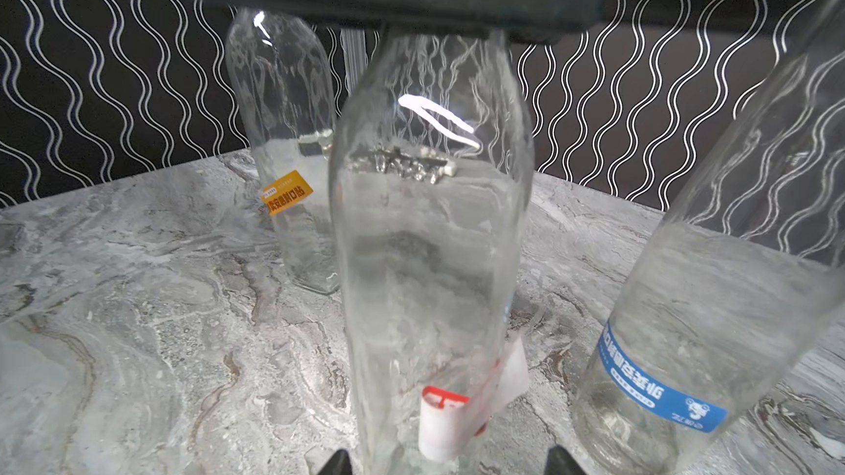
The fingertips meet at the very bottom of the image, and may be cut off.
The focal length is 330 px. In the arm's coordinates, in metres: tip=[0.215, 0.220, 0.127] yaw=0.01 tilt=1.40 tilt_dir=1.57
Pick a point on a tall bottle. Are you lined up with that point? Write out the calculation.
Tall bottle: at (732, 299)
Where the gripper would land, going straight down: below the image
Gap right in the image ≈ 0.112 m
Gap up in the image ≈ 0.057 m
Image right, in the arm's axes = (cos(yaw), sin(yaw)) = (cos(0.01), sin(0.01)) = (1.000, 0.010)
Image up, in the arm's axes = (-sin(yaw), cos(yaw)) = (-0.010, 1.000)
Move = gap right × image right + gap up × image up = 0.112 × (1.000, 0.010) + 0.057 × (-0.010, 1.000) = (0.111, 0.058) m
New position = tip + move = (0.215, 0.220) + (0.111, 0.058) = (0.326, 0.278) m
Distance to move = √(0.111² + 0.058²) = 0.125 m
Lined up (within 0.02 m)? 0.125 ≥ 0.02, so no
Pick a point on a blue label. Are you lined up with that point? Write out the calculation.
Blue label: at (656, 385)
Where the gripper would land, going straight down: below the image
Gap right in the image ≈ 0.104 m
Gap up in the image ≈ 0.057 m
Image right, in the arm's axes = (cos(yaw), sin(yaw)) = (cos(0.01), sin(0.01)) = (1.000, 0.010)
Image up, in the arm's axes = (-sin(yaw), cos(yaw)) = (-0.010, 1.000)
Move = gap right × image right + gap up × image up = 0.104 × (1.000, 0.010) + 0.057 × (-0.010, 1.000) = (0.103, 0.058) m
New position = tip + move = (0.215, 0.220) + (0.103, 0.058) = (0.318, 0.278) m
Distance to move = √(0.103² + 0.058²) = 0.118 m
Lined up (within 0.02 m)? 0.118 ≥ 0.02, so no
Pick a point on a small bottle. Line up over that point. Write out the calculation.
Small bottle: at (286, 147)
Where the gripper would land, going straight down: below the image
Gap right in the image ≈ -0.125 m
Gap up in the image ≈ 0.200 m
Image right, in the arm's axes = (cos(yaw), sin(yaw)) = (cos(0.01), sin(0.01)) = (1.000, 0.010)
Image up, in the arm's axes = (-sin(yaw), cos(yaw)) = (-0.010, 1.000)
Move = gap right × image right + gap up × image up = -0.125 × (1.000, 0.010) + 0.200 × (-0.010, 1.000) = (-0.127, 0.199) m
New position = tip + move = (0.215, 0.220) + (-0.127, 0.199) = (0.088, 0.419) m
Distance to move = √((-0.127)² + 0.199²) = 0.236 m
Lined up before the move (within 0.02 m)? 0.236 ≥ 0.02, so no
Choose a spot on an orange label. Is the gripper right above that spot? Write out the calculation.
Orange label: at (286, 192)
Where the gripper would land, going straight down: below the image
Gap right in the image ≈ -0.132 m
Gap up in the image ≈ 0.198 m
Image right, in the arm's axes = (cos(yaw), sin(yaw)) = (cos(0.01), sin(0.01)) = (1.000, 0.010)
Image up, in the arm's axes = (-sin(yaw), cos(yaw)) = (-0.010, 1.000)
Move = gap right × image right + gap up × image up = -0.132 × (1.000, 0.010) + 0.198 × (-0.010, 1.000) = (-0.134, 0.197) m
New position = tip + move = (0.215, 0.220) + (-0.134, 0.197) = (0.081, 0.417) m
Distance to move = √((-0.134)² + 0.197²) = 0.238 m
Lined up (within 0.02 m)? 0.238 ≥ 0.02, so no
